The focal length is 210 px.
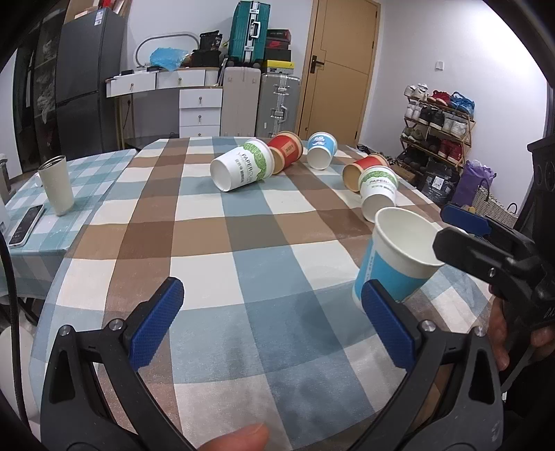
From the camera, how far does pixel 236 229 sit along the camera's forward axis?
0.256 m

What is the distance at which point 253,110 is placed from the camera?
1626mm

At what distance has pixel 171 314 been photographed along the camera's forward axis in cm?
9.1

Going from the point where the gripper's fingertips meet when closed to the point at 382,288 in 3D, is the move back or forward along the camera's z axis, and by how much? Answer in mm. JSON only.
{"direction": "back", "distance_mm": 34}

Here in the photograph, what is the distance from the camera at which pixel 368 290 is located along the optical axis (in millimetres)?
102

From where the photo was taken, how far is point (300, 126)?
2.324 m

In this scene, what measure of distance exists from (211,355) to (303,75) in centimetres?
250.0

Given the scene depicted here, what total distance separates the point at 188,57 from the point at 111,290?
1.899 meters

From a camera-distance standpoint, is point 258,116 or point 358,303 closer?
point 358,303

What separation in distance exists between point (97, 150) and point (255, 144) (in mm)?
1826

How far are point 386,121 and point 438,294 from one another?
2.591 metres

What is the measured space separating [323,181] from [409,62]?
8.067 feet

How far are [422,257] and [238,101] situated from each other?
68.72 inches

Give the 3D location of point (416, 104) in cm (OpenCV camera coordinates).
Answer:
(132.8, -104.6, 142.1)

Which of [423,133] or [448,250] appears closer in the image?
[448,250]

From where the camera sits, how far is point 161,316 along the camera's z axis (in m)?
0.081

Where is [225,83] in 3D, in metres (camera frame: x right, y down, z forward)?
(-0.370, -1.064, 1.424)

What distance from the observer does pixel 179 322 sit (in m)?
0.146

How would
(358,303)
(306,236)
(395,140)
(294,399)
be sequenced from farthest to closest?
(395,140) > (306,236) > (358,303) > (294,399)

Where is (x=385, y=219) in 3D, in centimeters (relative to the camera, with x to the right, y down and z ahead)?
(9.8, 0.2, 16.6)

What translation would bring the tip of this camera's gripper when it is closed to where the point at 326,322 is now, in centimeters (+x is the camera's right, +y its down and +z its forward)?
(4.8, 5.6, 3.5)

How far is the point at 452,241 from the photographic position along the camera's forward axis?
83 mm

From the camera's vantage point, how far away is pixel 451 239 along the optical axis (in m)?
0.083

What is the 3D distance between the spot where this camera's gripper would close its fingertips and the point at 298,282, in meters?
0.080

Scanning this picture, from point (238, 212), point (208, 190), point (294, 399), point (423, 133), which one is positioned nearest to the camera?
point (294, 399)

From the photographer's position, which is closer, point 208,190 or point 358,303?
point 358,303

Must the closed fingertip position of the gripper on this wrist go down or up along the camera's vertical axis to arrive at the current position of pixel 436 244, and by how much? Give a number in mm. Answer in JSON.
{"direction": "up", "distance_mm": 20}
